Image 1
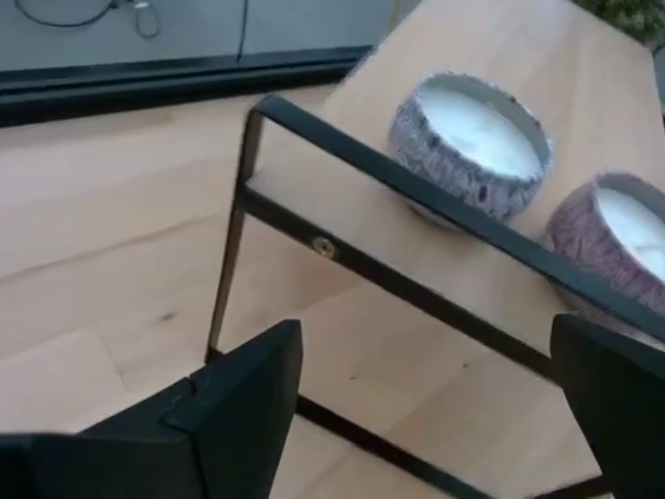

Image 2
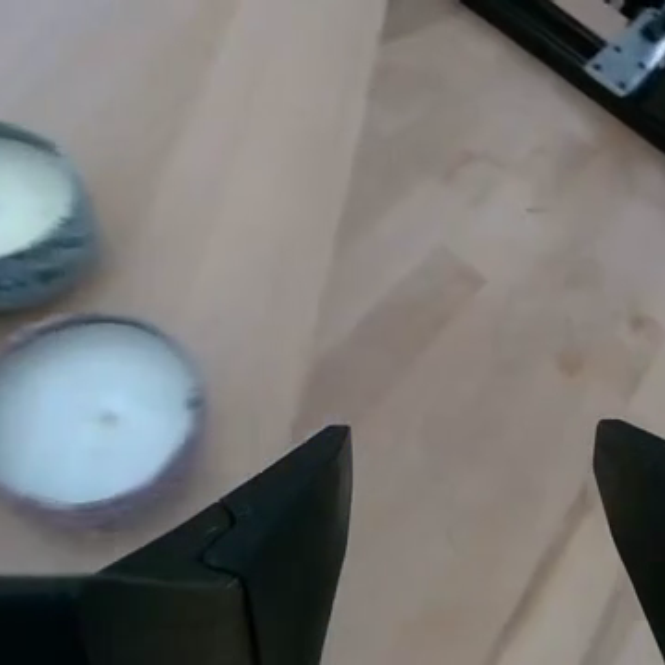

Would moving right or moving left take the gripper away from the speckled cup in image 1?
left
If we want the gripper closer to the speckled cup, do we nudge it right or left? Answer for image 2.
left
